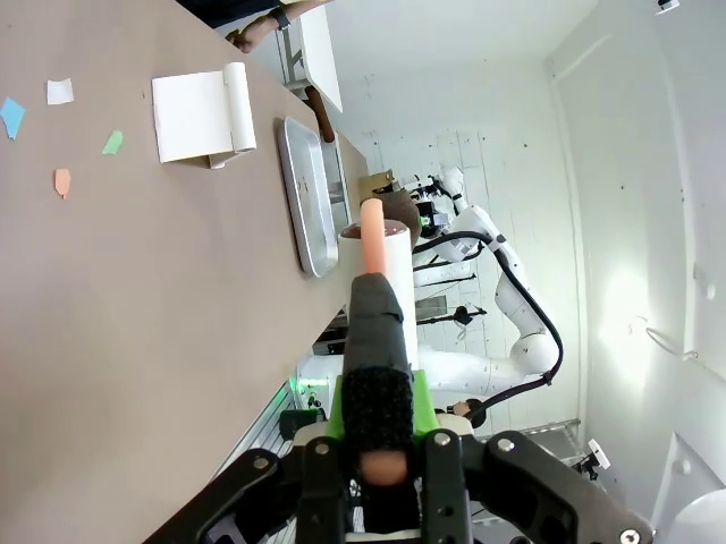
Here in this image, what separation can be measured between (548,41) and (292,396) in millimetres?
3632

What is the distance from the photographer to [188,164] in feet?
1.494

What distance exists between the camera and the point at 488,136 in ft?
12.360

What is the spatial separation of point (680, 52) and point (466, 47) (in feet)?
7.158

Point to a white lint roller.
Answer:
[399,278]

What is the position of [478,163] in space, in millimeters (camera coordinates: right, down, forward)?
(1069, -1287, 3848)

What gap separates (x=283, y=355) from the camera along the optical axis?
70.0 cm

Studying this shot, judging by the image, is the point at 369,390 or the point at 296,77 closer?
the point at 369,390

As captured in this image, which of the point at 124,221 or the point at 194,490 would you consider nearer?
the point at 124,221

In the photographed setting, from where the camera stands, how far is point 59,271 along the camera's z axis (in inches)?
9.78

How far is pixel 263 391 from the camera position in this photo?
59.6cm

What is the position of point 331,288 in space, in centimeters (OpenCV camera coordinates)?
(-10.7, -1.3, 112.0)

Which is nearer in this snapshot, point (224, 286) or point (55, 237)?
point (55, 237)

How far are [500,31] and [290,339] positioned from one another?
11.056ft

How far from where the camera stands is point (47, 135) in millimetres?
231

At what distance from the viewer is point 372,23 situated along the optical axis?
9.193ft

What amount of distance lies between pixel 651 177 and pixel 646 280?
0.725 m

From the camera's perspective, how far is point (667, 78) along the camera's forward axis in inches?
64.13
